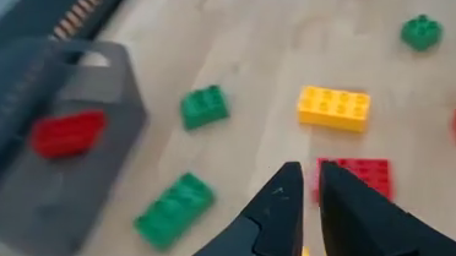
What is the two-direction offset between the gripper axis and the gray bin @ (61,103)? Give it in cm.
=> Left: 24.7 centimetres and down: 8.1 centimetres.
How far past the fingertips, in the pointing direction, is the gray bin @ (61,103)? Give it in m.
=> Around 0.323 metres.
